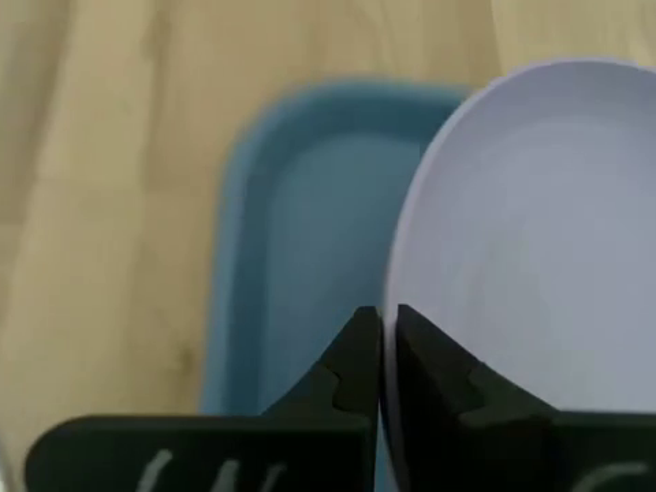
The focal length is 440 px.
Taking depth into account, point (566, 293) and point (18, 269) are 21.1cm apart.
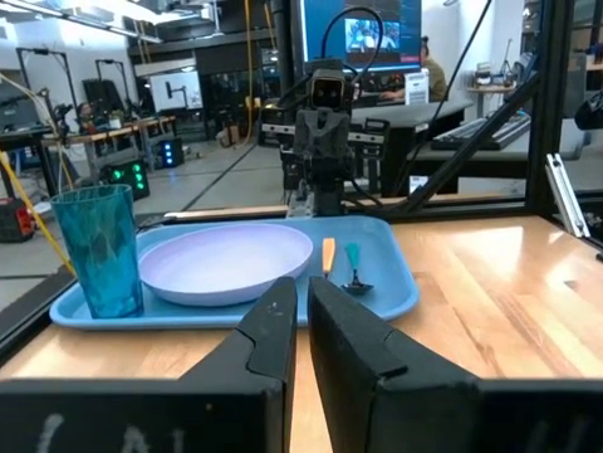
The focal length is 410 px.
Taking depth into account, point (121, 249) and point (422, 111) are 100.5cm apart.
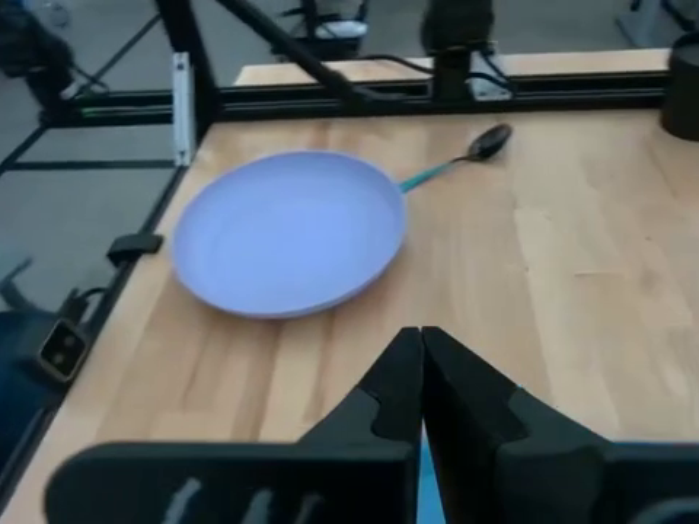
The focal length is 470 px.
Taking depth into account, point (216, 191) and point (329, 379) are 26.9cm apart.
